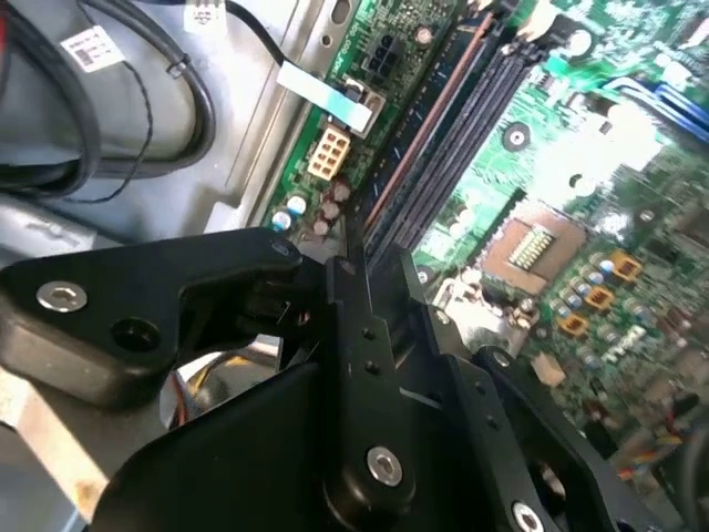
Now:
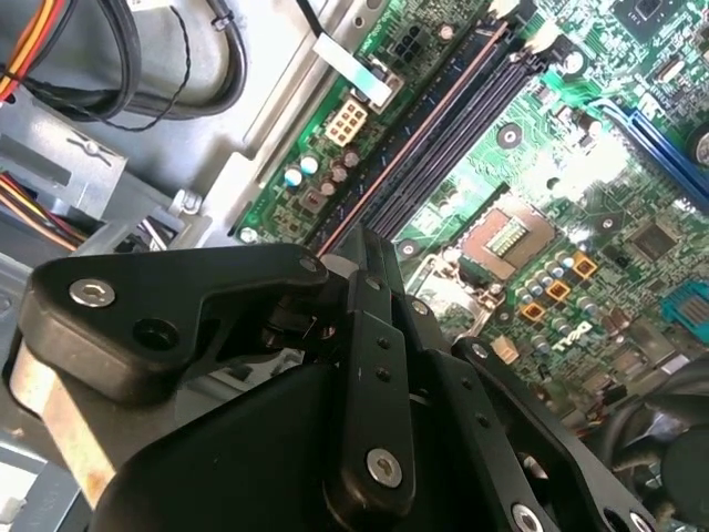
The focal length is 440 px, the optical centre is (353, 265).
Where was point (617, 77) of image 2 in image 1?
[633, 49]
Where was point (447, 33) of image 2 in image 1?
[424, 37]
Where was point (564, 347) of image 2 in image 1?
[616, 357]
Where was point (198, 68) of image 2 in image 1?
[164, 119]
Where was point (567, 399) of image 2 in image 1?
[629, 414]
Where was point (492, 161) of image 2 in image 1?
[501, 167]
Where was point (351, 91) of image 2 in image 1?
[329, 119]
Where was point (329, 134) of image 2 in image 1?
[312, 169]
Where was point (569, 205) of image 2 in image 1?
[599, 202]
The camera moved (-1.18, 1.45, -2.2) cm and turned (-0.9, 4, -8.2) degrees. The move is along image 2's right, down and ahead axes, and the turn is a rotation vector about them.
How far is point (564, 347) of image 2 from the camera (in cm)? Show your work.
Match in image 1: (616, 357)
Lens distortion: small
Corrected for the turn = (616, 357) rotated by (0.9, -4, 8.2) degrees = (561, 380)
Parallax in y = 380 − 347 = 33 px
Pixels from centre = 380 − 265 = 115 px
Depth = (focal length × move down − pixels from centre × move ahead) ÷ parallax = (440 × 1.45 − 115 × (-2.2)) ÷ 33 = (638 − (-253)) ÷ 33 = 891 ÷ 33 = 27.0 cm
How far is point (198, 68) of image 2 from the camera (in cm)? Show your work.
Match in image 1: (164, 119)
Lens distortion: small
Corrected for the turn = (164, 119) rotated by (0.9, -4, 8.2) degrees = (150, 78)
Parallax in x = 150 − 198 = -48 px
Pixels from centre = 150 − 353 = -203 px
Depth = (focal length × move right − pixels from centre × move ahead) ÷ parallax = (440 × (-1.18) − (-203) × (-2.2)) ÷ (-48) = (-519.2 − 446.6) ÷ (-48) = -965.8 ÷ (-48) = 20.1 cm
